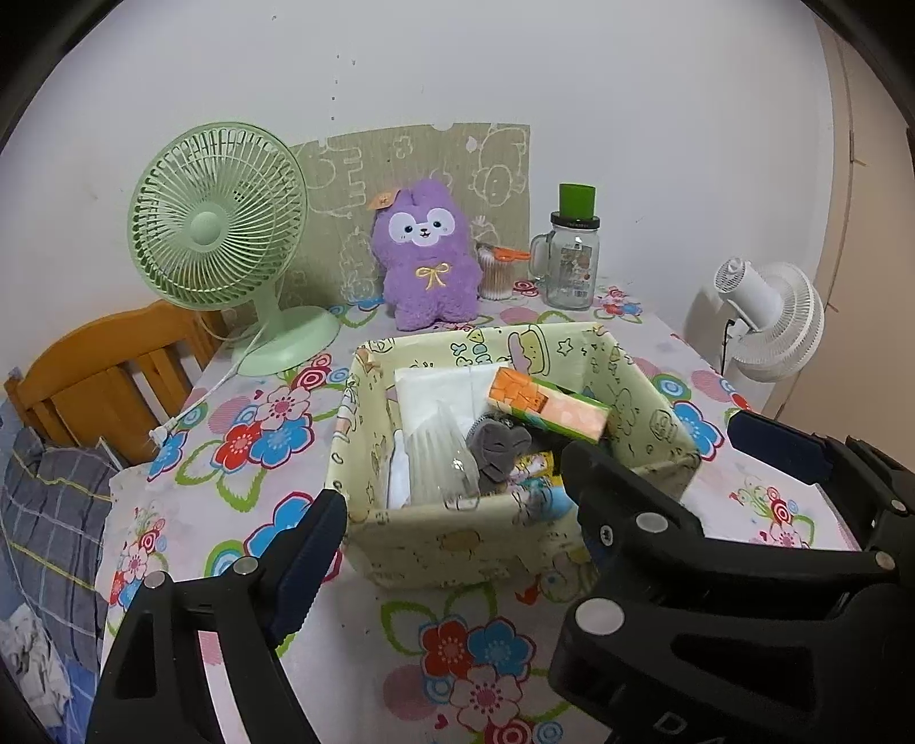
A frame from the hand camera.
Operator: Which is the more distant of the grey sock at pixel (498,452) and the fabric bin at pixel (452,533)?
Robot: That would be the grey sock.
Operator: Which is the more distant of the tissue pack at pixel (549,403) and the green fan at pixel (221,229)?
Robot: That would be the green fan.
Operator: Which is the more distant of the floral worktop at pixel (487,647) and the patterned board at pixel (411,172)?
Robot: That would be the patterned board.
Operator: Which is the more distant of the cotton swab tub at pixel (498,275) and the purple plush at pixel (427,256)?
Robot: That would be the cotton swab tub.
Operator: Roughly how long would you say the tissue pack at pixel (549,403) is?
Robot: 7.4 centimetres.
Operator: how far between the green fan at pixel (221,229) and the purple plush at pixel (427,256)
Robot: Looks like 26.4 centimetres.
